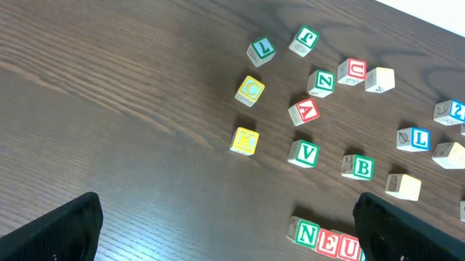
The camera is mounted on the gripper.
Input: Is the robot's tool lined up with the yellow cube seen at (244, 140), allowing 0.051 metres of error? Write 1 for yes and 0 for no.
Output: 0
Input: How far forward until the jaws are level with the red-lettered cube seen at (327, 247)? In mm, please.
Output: approximately 158 millimetres
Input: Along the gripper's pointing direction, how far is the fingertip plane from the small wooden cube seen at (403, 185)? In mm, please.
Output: approximately 217 millimetres
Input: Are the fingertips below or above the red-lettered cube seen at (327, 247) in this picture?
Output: above
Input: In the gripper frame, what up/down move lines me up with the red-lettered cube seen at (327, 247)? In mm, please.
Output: down: 230 millimetres
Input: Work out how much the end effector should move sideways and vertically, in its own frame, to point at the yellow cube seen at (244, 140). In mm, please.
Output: right: 25 millimetres and down: 113 millimetres
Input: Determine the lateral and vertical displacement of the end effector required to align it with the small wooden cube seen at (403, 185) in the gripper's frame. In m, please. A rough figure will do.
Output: right: 0.25 metres and down: 0.18 metres
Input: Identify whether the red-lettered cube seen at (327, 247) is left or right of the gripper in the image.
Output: right
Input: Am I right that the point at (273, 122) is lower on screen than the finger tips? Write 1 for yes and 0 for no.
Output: 0
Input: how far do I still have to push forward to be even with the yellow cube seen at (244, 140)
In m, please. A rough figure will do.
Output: approximately 0.23 metres
